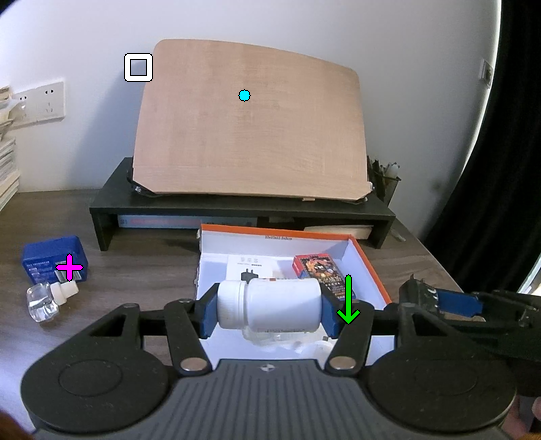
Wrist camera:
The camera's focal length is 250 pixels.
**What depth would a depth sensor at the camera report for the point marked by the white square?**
Around 35.3 cm.

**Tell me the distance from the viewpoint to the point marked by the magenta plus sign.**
Approximately 23.7 cm.

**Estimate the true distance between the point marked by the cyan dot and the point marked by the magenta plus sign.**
About 35.3 cm.

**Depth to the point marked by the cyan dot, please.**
Roughly 35.7 cm.

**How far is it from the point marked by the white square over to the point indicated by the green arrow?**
About 51.3 cm apart.

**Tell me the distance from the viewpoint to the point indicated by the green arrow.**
Around 8.6 cm.

